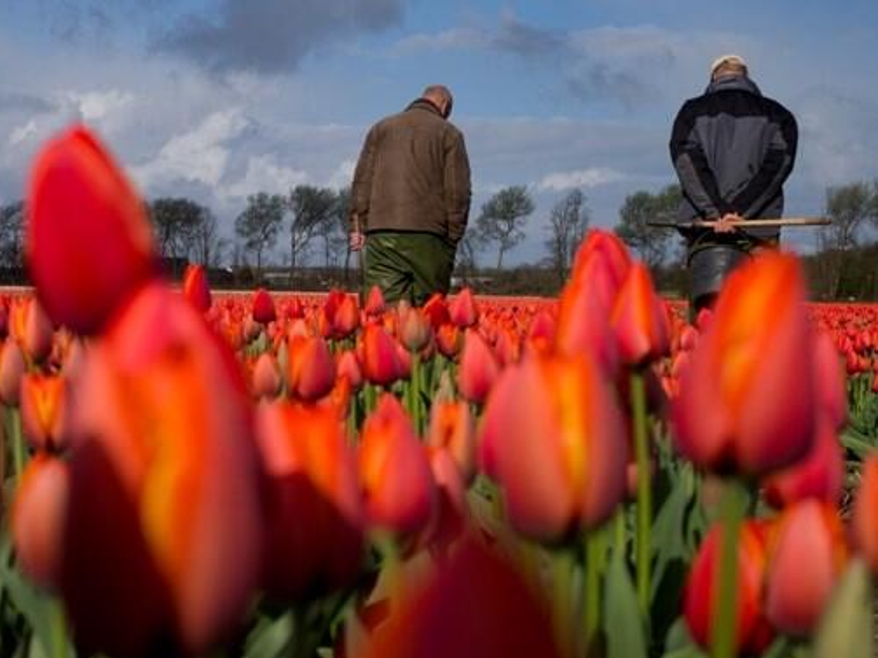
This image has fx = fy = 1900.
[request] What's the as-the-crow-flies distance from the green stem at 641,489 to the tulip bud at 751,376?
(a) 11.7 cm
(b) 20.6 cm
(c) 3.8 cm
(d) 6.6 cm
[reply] (a)
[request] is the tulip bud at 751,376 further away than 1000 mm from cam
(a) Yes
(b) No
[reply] (b)
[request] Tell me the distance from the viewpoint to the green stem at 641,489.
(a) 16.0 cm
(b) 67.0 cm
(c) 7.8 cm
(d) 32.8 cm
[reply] (b)
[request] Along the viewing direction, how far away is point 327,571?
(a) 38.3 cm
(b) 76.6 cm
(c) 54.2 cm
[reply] (c)
